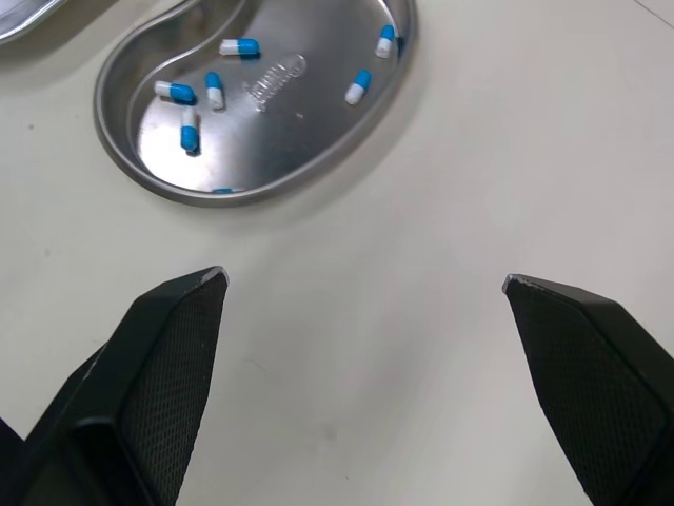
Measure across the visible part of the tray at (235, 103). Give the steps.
True size ≈ 14.3 cm
Edge pixels: (95, 103), (390, 103)
Apparent size = 390 − 95 = 295 px
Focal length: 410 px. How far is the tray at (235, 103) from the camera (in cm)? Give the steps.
Depth = focal length × true size ÷ apparent size = 410 × 14.3 ÷ 295 = 19.9 cm
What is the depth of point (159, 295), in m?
0.07
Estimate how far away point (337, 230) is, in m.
0.21
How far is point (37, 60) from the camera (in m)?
0.22
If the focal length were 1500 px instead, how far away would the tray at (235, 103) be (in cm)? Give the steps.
Depth = focal length × true size ÷ apparent size = 1500 × 14.3 ÷ 295 = 72.7 cm
